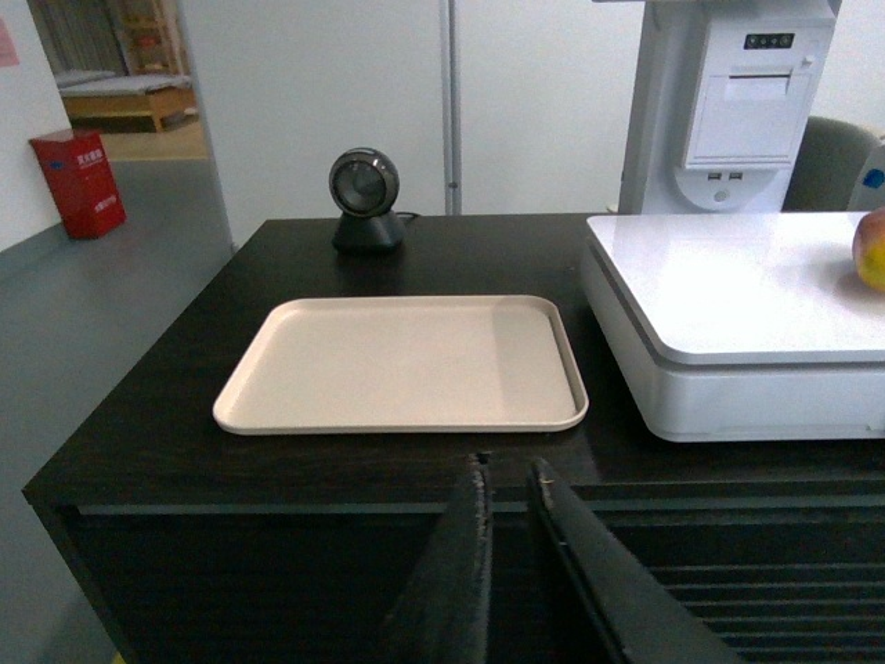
Tell me whether the jaws would still fall short of the beige tray once pushed 0.19 meters along their axis. Yes or no?

yes

